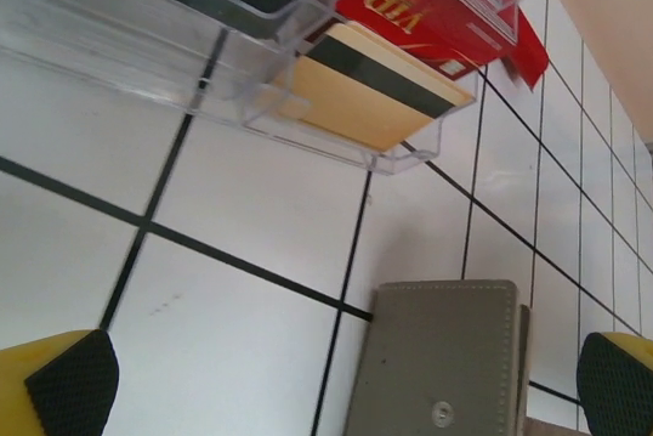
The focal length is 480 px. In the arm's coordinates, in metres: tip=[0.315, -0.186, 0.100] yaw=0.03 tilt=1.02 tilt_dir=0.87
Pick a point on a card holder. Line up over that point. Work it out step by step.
Card holder: pixel (439, 372)
Where the gripper would land: (136, 328)
Offset right in the picture ≈ 0.105 m
Offset up in the picture ≈ -0.020 m
Picture right, in the arm's axes = (cos(yaw), sin(yaw)) = (cos(0.03), sin(0.03)) = (1.000, 0.030)
Picture up, in the arm's axes = (-sin(yaw), cos(yaw)) = (-0.030, 1.000)
Move = offset right · picture right + offset up · picture up = 0.105 · (1.000, 0.030) + (-0.020) · (-0.030, 1.000) = (0.106, -0.017) m
New position = tip + move = (0.315, -0.186) + (0.106, -0.017) = (0.421, -0.203) m
Distance to move = √(0.106² + (-0.017)²) = 0.107 m
Already lined up (within 0.02 m)? 0.107 ≥ 0.02, so no
